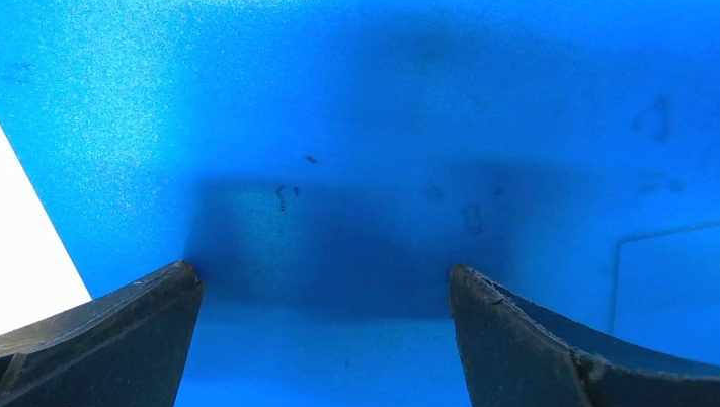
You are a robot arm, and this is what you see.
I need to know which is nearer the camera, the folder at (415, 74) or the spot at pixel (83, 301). The nearer one is the folder at (415, 74).
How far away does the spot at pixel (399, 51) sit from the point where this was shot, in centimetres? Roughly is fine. Approximately 12 centimetres.
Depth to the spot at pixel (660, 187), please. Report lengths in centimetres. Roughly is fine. It's about 14 centimetres away.
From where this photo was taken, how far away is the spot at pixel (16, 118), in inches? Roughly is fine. About 5 inches.
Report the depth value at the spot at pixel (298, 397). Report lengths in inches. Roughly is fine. Estimated at 7 inches.
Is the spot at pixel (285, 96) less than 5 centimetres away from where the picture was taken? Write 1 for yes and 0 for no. 0
